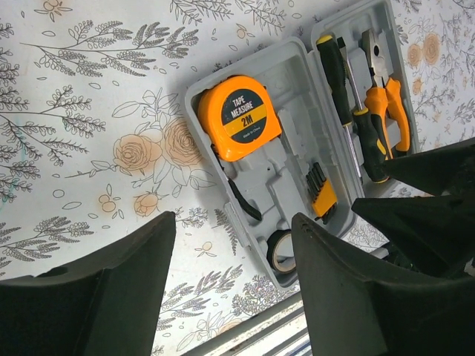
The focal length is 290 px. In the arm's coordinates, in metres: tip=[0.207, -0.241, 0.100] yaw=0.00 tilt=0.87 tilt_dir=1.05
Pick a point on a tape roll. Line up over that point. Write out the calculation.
Tape roll: pixel (280, 259)
Going straight down, the gripper lands at: (173, 190)
Gap right in the image ≈ 0.100 m
Gap up in the image ≈ -0.074 m
Image right, in the arm's axes = (cos(yaw), sin(yaw)) = (cos(0.00), sin(0.00)) = (1.000, 0.000)
Image up, in the arm's axes = (-sin(yaw), cos(yaw)) = (0.000, 1.000)
Move = gap right × image right + gap up × image up = 0.100 × (1.000, 0.000) + (-0.074) × (0.000, 1.000) = (0.100, -0.074) m
Goal = tip + move = (0.207, -0.241) + (0.100, -0.074) = (0.307, -0.315) m
Distance to move = √(0.100² + (-0.074)²) = 0.124 m
Lined up to begin with (within 0.02 m)? 0.124 ≥ 0.02, so no
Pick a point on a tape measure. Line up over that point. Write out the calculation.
Tape measure: pixel (236, 115)
Going straight down, the gripper lands at: (173, 190)
Gap right in the image ≈ 0.040 m
Gap up in the image ≈ 0.058 m
Image right, in the arm's axes = (cos(yaw), sin(yaw)) = (cos(0.00), sin(0.00)) = (1.000, 0.000)
Image up, in the arm's axes = (-sin(yaw), cos(yaw)) = (0.000, 1.000)
Move = gap right × image right + gap up × image up = 0.040 × (1.000, 0.000) + 0.058 × (0.000, 1.000) = (0.040, 0.058) m
Goal = tip + move = (0.207, -0.241) + (0.040, 0.058) = (0.247, -0.183) m
Distance to move = √(0.040² + 0.058²) = 0.070 m
Lined up to begin with (within 0.02 m)? 0.070 ≥ 0.02, so no
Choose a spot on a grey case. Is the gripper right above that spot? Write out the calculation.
Grey case: pixel (291, 72)
Going straight down, the gripper lands at: (173, 190)
Gap right in the image ≈ 0.106 m
Gap up in the image ≈ 0.100 m
Image right, in the arm's axes = (cos(yaw), sin(yaw)) = (cos(0.00), sin(0.00)) = (1.000, 0.000)
Image up, in the arm's axes = (-sin(yaw), cos(yaw)) = (0.000, 1.000)
Move = gap right × image right + gap up × image up = 0.106 × (1.000, 0.000) + 0.100 × (0.000, 1.000) = (0.106, 0.100) m
Goal = tip + move = (0.207, -0.241) + (0.106, 0.100) = (0.313, -0.141) m
Distance to move = √(0.106² + 0.100²) = 0.146 m
Lined up (within 0.02 m)? 0.146 ≥ 0.02, so no
